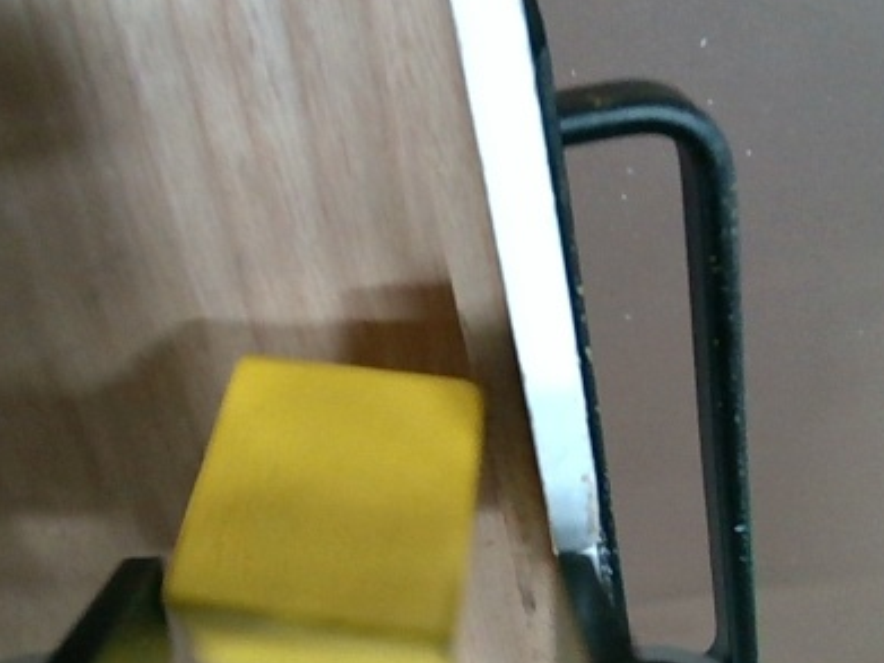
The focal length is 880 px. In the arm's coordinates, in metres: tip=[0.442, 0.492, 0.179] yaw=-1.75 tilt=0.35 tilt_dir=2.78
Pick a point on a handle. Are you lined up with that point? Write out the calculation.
Handle: at (629, 107)
Where the gripper would land: (359, 586)
Gap right in the image ≈ 0.047 m
Gap up in the image ≈ 0.084 m
Image right, in the arm's axes = (cos(yaw), sin(yaw)) = (cos(-1.75), sin(-1.75)) = (-0.178, -0.984)
Image up, in the arm's axes = (-sin(yaw), cos(yaw)) = (0.984, -0.178)
Move = gap right × image right + gap up × image up = 0.047 × (-0.178, -0.984) + 0.084 × (0.984, -0.178) = (0.074, -0.061) m
Target = tip + move = (0.442, 0.492) + (0.074, -0.061) = (0.516, 0.431) m
Distance to move = √(0.074² + (-0.061)²) = 0.096 m
Lined up (within 0.02 m)? 0.096 ≥ 0.02, so no
